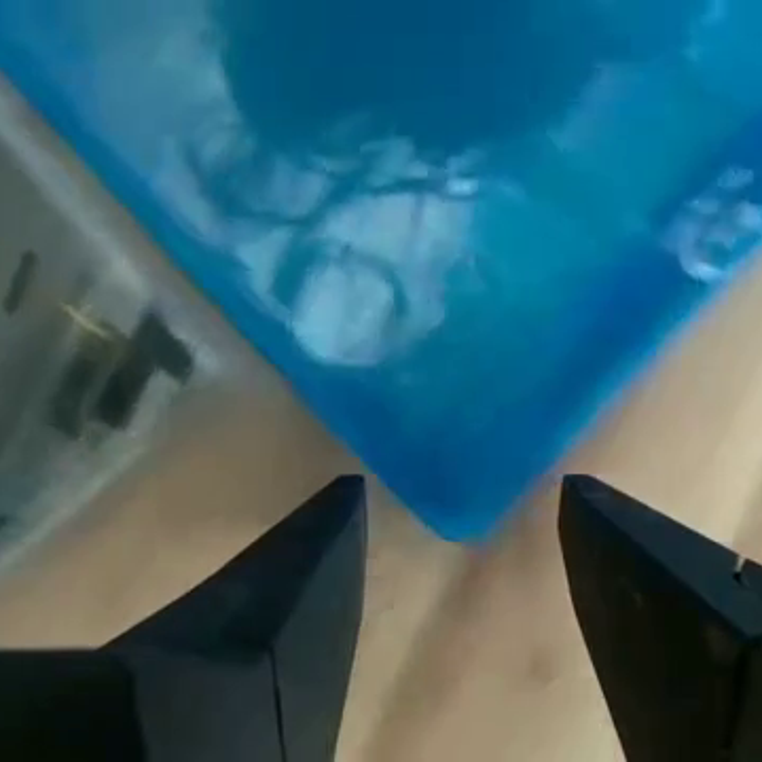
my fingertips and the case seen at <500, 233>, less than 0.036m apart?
Nope
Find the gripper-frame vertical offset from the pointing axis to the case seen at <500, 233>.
Up 0.038m
